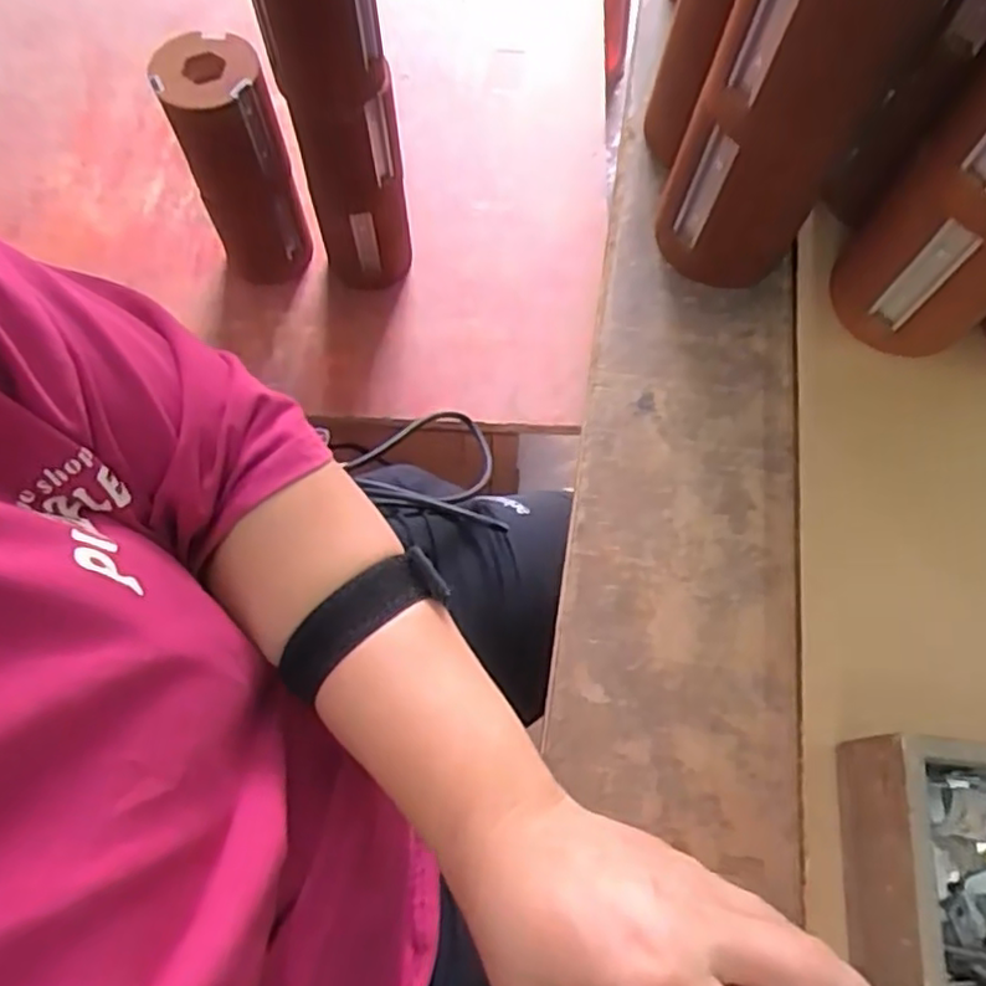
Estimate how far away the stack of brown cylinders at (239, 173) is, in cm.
66.5
